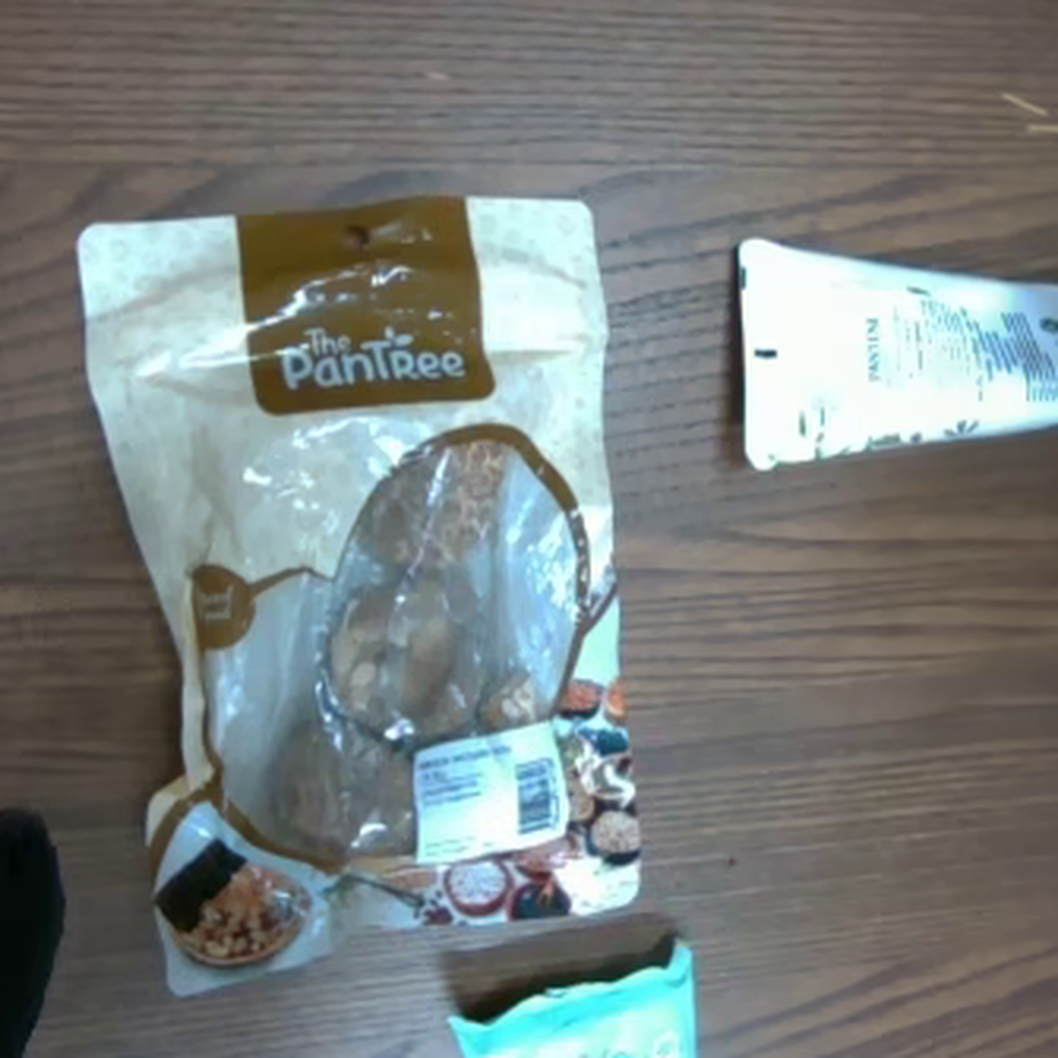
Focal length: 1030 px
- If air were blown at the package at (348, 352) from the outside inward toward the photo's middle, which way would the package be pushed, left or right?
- Right.
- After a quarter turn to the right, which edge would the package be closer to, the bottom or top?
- Top.
